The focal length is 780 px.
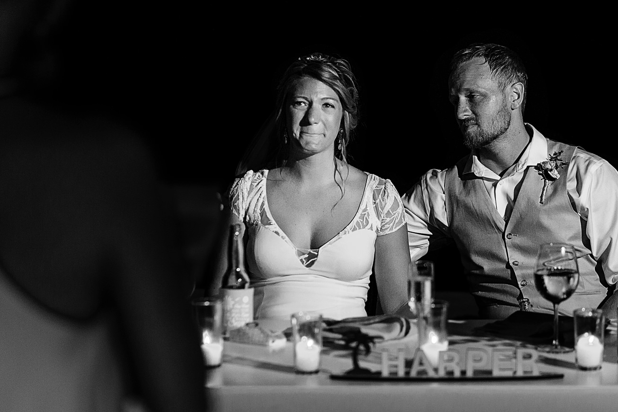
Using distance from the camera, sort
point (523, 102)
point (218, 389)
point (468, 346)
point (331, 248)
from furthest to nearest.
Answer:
point (523, 102) > point (331, 248) > point (468, 346) > point (218, 389)

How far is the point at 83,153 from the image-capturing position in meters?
0.67

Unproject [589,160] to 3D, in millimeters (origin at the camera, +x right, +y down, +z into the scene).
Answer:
(1021, -167, 2862)

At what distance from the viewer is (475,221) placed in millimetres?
2917

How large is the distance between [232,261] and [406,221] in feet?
3.01

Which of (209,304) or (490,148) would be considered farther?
(490,148)

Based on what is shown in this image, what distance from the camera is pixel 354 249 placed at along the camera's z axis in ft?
8.56

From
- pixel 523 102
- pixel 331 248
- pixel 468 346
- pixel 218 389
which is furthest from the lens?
pixel 523 102

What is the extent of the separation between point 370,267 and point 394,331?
2.71 feet

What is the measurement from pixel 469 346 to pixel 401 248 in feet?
3.33

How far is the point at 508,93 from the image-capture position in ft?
10.0

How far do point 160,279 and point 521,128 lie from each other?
257cm

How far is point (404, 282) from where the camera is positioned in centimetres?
263

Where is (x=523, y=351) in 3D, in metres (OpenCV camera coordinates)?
(0.46, 0.31, 1.67)

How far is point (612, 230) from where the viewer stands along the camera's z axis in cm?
278

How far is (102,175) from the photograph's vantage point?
2.20 ft

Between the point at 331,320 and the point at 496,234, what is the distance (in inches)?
45.0

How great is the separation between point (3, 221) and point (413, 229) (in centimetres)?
246

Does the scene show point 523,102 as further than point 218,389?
Yes

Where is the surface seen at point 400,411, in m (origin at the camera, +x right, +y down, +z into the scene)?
(0.16, 0.36, 1.38)

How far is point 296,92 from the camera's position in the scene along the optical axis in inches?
107

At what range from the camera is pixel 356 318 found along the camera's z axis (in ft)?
6.41

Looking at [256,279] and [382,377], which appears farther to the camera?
[256,279]
